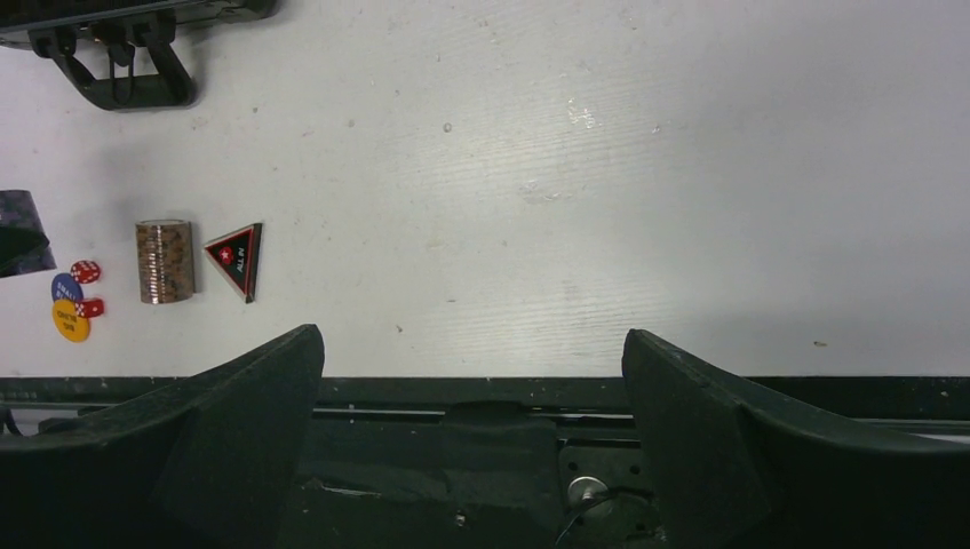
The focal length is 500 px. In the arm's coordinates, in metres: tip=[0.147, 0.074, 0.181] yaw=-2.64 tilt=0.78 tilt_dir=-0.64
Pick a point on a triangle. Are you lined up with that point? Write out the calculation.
Triangle: at (233, 248)
Spot straight below the gripper: (583, 257)
Error right in the image ≈ -0.293 m
Error up in the image ≈ -0.009 m
Image right, in the arm's axes = (cos(yaw), sin(yaw)) = (cos(-2.64), sin(-2.64)) = (-0.877, -0.481)
Image up, in the arm's axes = (-sin(yaw), cos(yaw)) = (0.481, -0.877)
Move = error right * image right + error up * image up = -0.293 * (-0.877, -0.481) + (-0.009) * (0.481, -0.877) = (0.253, 0.149) m
Target = tip + move = (0.147, 0.074) + (0.253, 0.149) = (0.400, 0.223) m
Length of the move = sqrt(0.253^2 + 0.149^2) = 0.294 m
Lined up (within 0.02 m)? 0.294 >= 0.02, so no
